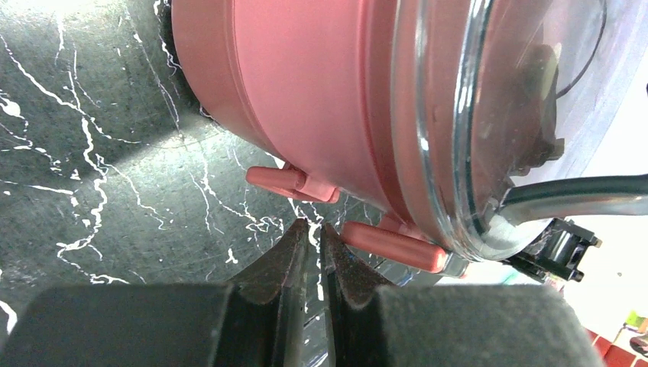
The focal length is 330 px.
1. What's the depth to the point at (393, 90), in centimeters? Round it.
about 8 cm
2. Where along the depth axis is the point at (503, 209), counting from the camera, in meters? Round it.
about 0.10 m
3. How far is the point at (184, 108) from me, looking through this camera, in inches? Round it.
about 8 in
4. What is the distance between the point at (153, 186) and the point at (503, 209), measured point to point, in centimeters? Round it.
about 20 cm
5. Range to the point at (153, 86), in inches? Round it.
about 8 in
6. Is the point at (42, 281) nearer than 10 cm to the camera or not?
no
